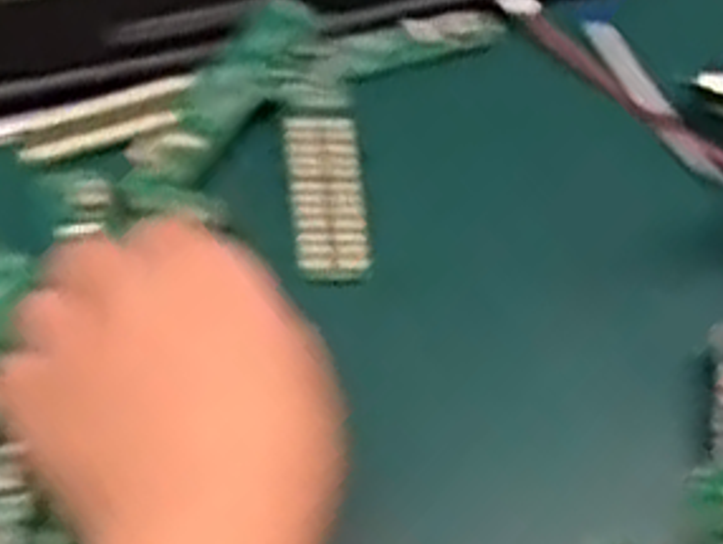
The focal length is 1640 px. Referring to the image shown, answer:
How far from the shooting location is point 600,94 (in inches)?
20.87

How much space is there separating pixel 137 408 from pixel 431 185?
17.5 cm

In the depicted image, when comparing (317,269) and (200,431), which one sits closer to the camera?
(200,431)

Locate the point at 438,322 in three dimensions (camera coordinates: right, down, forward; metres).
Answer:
(0.025, 0.016, 0.528)

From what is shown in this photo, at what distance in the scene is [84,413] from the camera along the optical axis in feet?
1.250

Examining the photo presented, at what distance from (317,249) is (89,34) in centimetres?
9.9

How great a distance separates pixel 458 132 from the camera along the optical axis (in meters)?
0.522

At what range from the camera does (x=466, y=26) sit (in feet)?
1.754

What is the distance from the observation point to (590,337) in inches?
20.10

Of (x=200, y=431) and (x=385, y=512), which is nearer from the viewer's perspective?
(x=200, y=431)

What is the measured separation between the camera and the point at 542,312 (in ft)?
1.689

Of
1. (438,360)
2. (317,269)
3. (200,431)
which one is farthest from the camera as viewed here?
(438,360)

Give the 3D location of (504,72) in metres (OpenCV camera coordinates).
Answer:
(0.045, -0.064, 0.531)

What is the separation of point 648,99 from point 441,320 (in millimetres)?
95

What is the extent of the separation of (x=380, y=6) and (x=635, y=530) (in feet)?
0.618

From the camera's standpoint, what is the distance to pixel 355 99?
525 mm

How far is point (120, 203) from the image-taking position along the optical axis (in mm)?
479

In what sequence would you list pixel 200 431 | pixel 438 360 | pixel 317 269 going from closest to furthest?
1. pixel 200 431
2. pixel 317 269
3. pixel 438 360

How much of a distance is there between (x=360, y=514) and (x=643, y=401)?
10.5 cm

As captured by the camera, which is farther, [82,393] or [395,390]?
[395,390]

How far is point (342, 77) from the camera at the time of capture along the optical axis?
51.7 cm

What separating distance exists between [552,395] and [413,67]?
11.4 centimetres

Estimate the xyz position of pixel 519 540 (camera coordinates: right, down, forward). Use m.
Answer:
(0.052, 0.089, 0.540)
